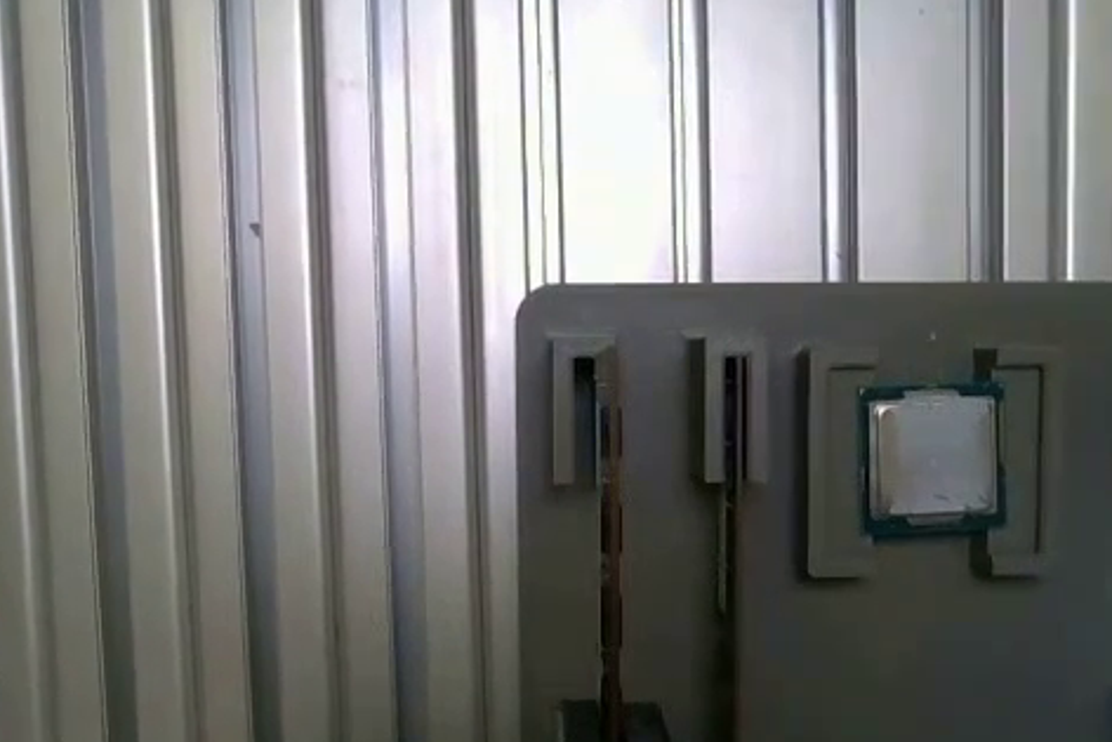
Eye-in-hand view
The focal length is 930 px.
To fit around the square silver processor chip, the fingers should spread 33 mm.
